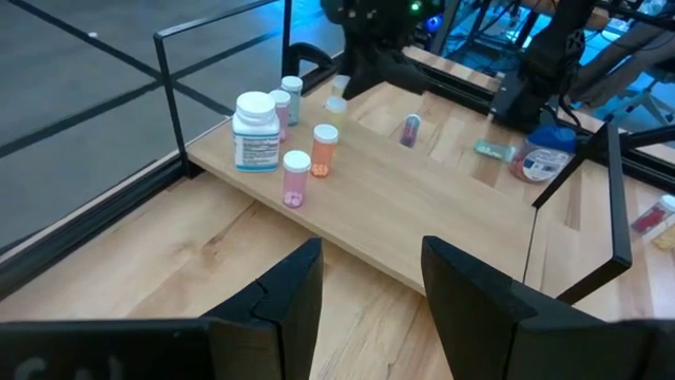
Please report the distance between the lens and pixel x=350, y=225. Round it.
Around 0.4 meters.
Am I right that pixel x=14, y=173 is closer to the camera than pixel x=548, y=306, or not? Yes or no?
No.
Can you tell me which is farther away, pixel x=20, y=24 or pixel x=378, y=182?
Pixel x=20, y=24 is more distant.
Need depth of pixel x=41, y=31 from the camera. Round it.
2.2 meters from the camera.
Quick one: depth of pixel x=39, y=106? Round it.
Its depth is about 1.7 meters.
